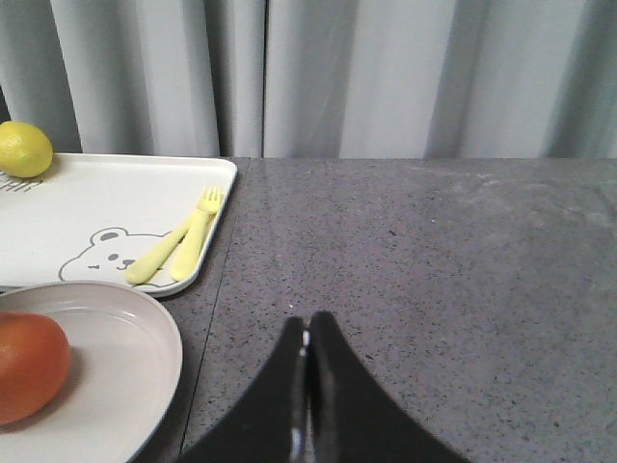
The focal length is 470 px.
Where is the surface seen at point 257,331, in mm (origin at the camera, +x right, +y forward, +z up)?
(-38, 378, -88)

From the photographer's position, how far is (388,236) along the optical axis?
0.497 metres

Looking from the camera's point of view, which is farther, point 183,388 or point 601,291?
point 601,291

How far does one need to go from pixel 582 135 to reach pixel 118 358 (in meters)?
0.675

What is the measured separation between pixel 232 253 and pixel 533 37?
46.7 cm

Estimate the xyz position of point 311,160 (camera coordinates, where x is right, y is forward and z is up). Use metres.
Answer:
(0.009, 0.659, 0.083)

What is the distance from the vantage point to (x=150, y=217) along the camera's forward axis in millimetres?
516

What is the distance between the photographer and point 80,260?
44.8 centimetres

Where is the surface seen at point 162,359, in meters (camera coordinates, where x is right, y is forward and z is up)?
(-0.101, 0.335, -0.098)

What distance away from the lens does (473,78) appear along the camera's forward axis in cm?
64.9

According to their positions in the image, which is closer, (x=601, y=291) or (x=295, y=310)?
(x=295, y=310)

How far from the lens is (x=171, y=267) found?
16.97 inches

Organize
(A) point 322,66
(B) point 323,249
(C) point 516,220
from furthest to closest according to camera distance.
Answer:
1. (A) point 322,66
2. (C) point 516,220
3. (B) point 323,249

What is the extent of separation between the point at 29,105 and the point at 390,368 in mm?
590

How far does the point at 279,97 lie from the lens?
2.047ft

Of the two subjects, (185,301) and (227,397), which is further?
(185,301)

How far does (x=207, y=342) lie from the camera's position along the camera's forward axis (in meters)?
0.366

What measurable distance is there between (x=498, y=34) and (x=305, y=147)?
28.9 cm

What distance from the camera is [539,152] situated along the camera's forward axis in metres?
0.678

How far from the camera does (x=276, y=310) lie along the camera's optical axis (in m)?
0.399

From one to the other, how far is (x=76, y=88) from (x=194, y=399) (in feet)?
1.538

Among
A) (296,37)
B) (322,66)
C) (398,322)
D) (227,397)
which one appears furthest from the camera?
(322,66)

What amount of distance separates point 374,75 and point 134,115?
0.337m
